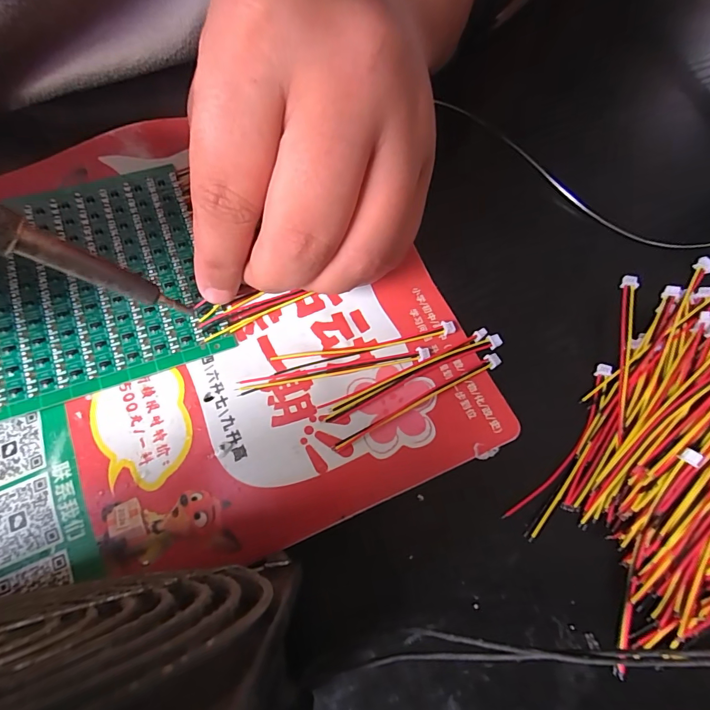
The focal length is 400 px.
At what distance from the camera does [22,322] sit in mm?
147

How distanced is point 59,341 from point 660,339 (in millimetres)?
224

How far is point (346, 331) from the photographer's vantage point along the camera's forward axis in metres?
0.160

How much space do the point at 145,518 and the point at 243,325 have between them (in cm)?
7.7

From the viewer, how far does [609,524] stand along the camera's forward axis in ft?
0.451

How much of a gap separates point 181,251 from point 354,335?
8.1 cm

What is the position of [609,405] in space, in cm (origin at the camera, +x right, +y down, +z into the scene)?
(9.3, 1.9, 15.0)

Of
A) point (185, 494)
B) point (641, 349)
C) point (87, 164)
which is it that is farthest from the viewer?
point (87, 164)

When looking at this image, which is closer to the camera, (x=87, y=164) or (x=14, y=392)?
(x=14, y=392)

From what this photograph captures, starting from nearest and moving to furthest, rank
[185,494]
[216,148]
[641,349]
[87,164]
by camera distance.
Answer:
[216,148] → [185,494] → [641,349] → [87,164]

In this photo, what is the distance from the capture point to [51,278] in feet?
0.510

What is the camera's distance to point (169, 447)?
0.137m

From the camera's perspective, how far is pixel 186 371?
151mm

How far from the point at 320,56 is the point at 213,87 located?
1.10 inches

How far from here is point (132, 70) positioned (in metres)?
0.200

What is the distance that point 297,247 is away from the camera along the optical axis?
117mm

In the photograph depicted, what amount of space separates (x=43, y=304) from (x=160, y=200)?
6.4 cm

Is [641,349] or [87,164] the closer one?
[641,349]

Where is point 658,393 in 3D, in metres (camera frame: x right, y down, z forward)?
(0.107, 0.014, 0.146)

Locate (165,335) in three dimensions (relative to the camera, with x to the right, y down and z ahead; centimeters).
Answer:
(-7.4, -0.7, 15.3)

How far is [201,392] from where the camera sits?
145mm

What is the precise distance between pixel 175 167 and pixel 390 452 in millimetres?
157
